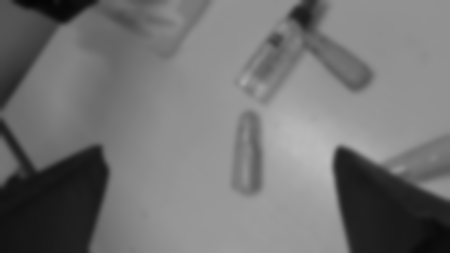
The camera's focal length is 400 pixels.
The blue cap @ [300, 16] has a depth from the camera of 41.5 centimeters.
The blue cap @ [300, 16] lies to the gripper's right.
